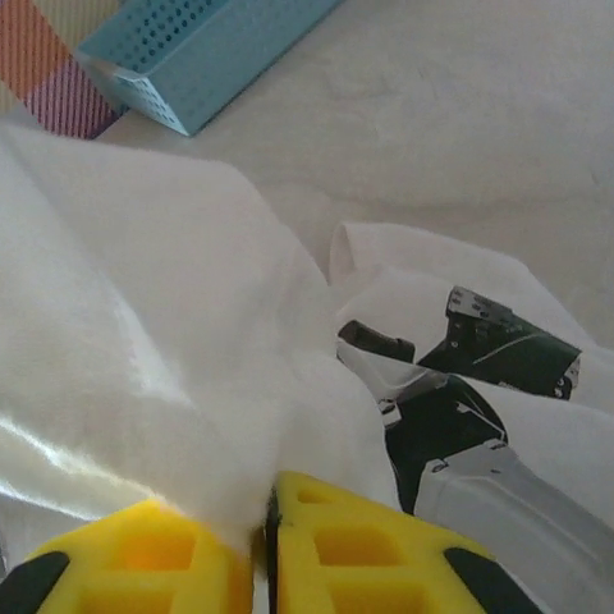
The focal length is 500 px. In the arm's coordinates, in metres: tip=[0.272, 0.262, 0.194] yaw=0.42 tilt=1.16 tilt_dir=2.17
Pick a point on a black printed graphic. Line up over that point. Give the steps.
Black printed graphic: at (457, 385)
Spot straight below the gripper: below the image
Gap right in the image ≈ 0.043 m
Gap up in the image ≈ 0.064 m
Image right, in the arm's axes = (cos(yaw), sin(yaw)) = (cos(0.42), sin(0.42)) = (0.913, 0.408)
Image up, in the arm's axes = (-sin(yaw), cos(yaw)) = (-0.408, 0.913)
Move = gap right × image right + gap up × image up = 0.043 × (0.913, 0.408) + 0.064 × (-0.408, 0.913) = (0.013, 0.076) m
Goal = tip + move = (0.272, 0.262) + (0.013, 0.076) = (0.285, 0.338) m
Length of the move = √(0.013² + 0.076²) = 0.077 m
Lined up already (within 0.02 m)? 0.077 ≥ 0.02, so no
